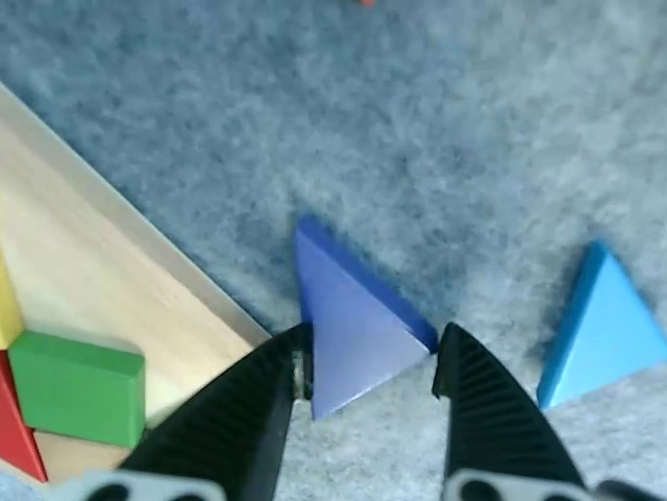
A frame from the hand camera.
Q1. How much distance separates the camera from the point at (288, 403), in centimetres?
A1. 10.8 cm

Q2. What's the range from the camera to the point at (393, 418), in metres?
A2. 0.147 m

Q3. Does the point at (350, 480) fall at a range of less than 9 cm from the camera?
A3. no

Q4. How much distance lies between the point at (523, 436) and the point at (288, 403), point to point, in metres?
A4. 0.050 m

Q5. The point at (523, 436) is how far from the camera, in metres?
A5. 0.085 m

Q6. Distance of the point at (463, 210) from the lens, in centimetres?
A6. 10.6 cm

